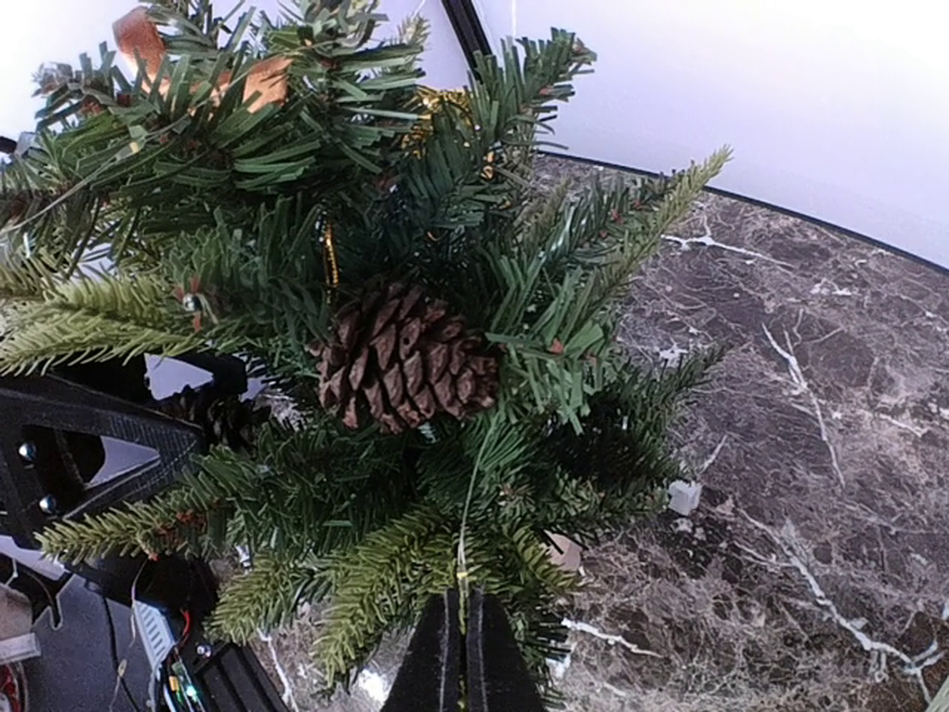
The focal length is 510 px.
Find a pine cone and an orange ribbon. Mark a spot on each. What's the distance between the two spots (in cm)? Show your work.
Pine cone: at (401, 362), depth: about 11.2 cm
Orange ribbon: at (137, 33), depth: about 10.4 cm
Gap across the image: about 12.2 cm
Depth gap = 11.2 - 10.4 = 0.8 cm
Total distance = sqrt(gap across the image^2 + depth gap^2) = sqrt(12.2^2 + 0.8^2) = 12.2 cm
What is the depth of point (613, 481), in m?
0.170
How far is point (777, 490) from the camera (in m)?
0.323
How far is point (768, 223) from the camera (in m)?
0.481
